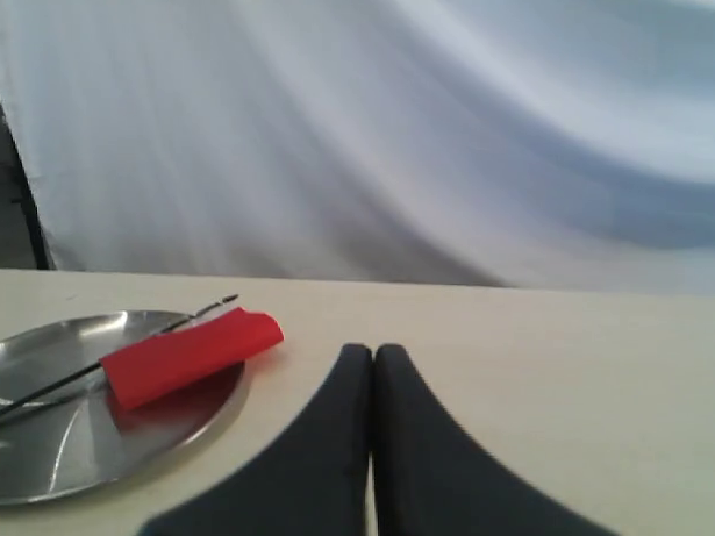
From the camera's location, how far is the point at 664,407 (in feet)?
1.68

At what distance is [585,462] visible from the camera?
1.479ft

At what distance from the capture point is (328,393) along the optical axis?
0.09 metres

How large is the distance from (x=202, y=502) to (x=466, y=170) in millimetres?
832

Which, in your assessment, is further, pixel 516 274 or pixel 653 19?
pixel 516 274

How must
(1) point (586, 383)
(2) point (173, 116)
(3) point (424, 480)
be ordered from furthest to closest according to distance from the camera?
(2) point (173, 116) > (1) point (586, 383) > (3) point (424, 480)

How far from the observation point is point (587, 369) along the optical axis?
57.0cm

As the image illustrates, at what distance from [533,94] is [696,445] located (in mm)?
490

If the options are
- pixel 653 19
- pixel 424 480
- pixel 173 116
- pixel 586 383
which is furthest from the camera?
pixel 173 116

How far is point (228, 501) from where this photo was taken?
0.204ft

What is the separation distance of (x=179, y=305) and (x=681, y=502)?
1.792 feet

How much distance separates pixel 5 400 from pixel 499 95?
26.41 inches

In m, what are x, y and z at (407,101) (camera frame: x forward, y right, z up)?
(0.819, 0.072, 0.241)

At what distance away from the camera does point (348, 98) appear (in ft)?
2.73

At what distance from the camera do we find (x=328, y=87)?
32.68 inches

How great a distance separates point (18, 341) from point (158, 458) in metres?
0.27

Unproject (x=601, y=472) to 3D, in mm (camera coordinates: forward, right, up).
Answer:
(440, 183, -153)

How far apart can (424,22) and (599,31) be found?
0.737 feet

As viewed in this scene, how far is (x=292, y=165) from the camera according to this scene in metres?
0.90

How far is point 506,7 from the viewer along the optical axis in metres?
0.74

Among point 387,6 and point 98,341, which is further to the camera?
point 387,6

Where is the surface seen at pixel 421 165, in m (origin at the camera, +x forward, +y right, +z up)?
(0.863, 0.097, 0.155)

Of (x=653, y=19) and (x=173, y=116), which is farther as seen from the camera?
(x=173, y=116)
